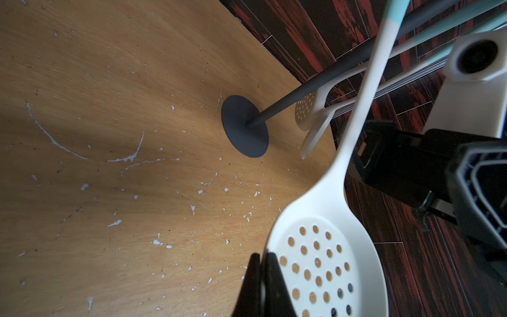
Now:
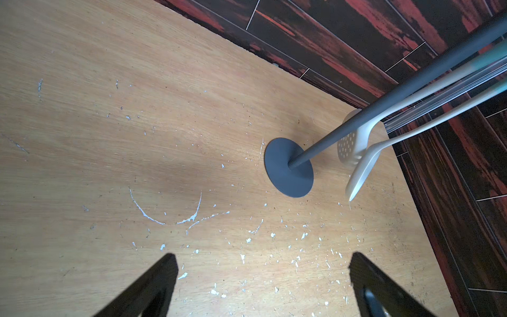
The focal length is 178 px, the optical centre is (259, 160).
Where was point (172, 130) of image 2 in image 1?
[102, 45]
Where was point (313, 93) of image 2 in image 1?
[273, 64]
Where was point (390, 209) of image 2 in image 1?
hidden
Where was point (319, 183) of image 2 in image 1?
[273, 148]
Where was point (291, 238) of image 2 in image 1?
[244, 195]
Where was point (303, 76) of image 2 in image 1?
[265, 42]
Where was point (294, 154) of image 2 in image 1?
[252, 114]
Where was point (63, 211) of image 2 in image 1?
out of view
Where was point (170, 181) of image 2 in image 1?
[98, 108]
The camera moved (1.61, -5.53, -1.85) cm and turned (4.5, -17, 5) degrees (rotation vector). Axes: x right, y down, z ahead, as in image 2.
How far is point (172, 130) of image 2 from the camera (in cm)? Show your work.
In image 1: (102, 45)
Lens distortion: small, but non-square pixels can throw off triangulation
Estimated depth ≈ 30.8 cm
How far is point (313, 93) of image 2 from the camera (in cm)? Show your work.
In image 1: (273, 64)
Lens distortion: small, but non-square pixels can throw off triangulation
Estimated depth ≈ 59.7 cm
